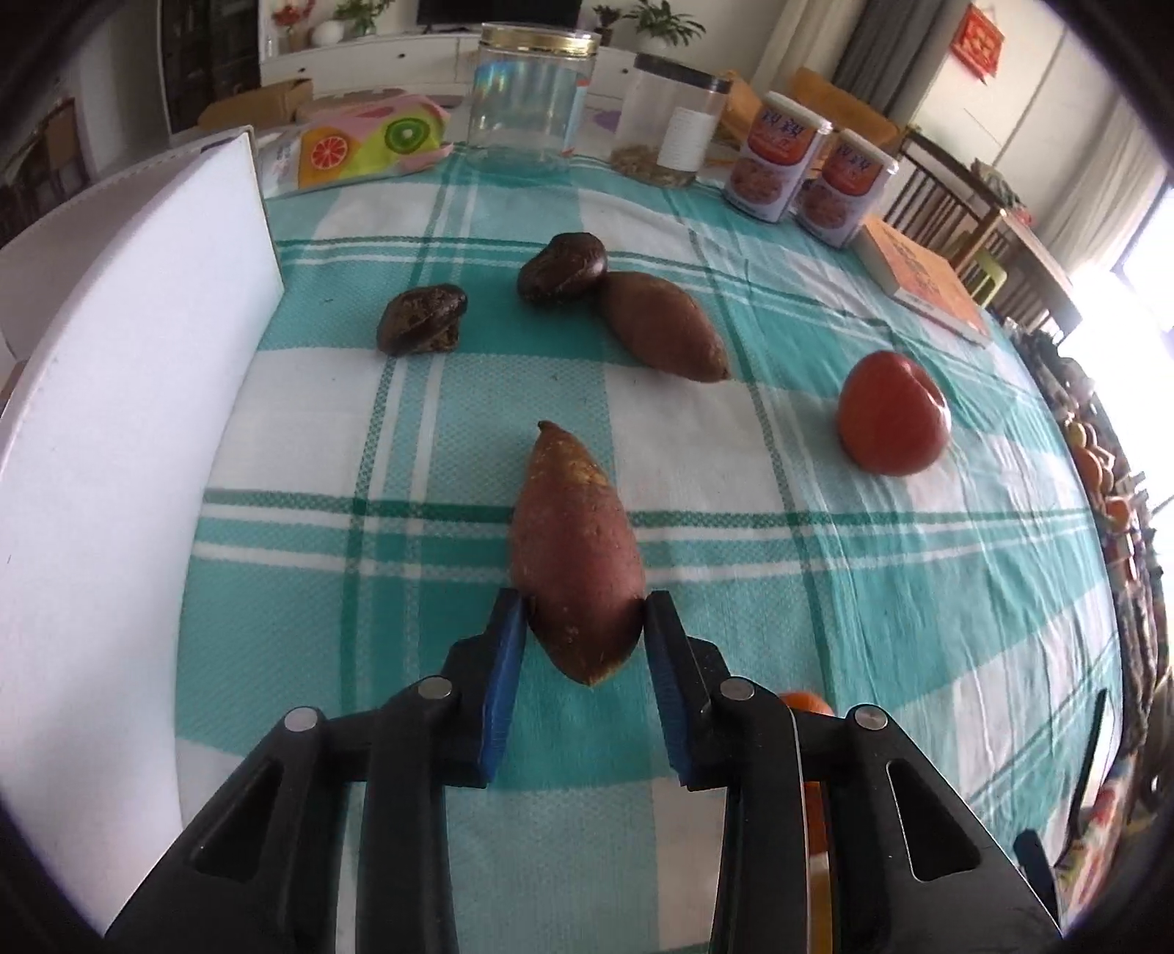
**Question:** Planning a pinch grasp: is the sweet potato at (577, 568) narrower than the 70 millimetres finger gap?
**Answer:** yes

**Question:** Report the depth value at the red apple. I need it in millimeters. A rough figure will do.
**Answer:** 181 millimetres

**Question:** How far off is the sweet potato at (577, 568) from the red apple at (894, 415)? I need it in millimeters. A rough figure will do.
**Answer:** 176 millimetres

